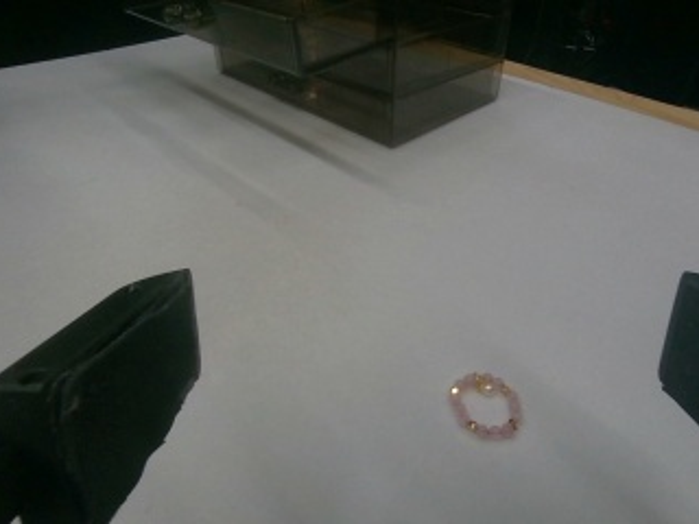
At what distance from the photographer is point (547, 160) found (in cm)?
31.5

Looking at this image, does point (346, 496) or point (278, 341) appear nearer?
point (346, 496)

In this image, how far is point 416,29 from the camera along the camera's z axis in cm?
29.7

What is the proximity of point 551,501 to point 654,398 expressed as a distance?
6.2 cm

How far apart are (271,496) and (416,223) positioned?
160 mm

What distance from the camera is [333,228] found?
0.264 meters

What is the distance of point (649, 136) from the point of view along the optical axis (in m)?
0.338

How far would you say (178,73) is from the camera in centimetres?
47.3

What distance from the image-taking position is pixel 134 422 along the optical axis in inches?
2.74

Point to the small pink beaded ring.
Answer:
(483,407)

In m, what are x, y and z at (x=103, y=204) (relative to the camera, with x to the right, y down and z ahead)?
(-0.145, -0.034, 0.291)

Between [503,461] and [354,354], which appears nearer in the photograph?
[503,461]

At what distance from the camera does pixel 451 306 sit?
213 mm

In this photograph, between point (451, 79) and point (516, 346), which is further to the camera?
point (451, 79)

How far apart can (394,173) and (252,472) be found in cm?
20.5

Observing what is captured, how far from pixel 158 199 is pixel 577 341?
244 mm

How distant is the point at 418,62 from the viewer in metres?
0.311

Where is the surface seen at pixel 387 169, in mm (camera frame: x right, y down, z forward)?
(26, -61, 313)
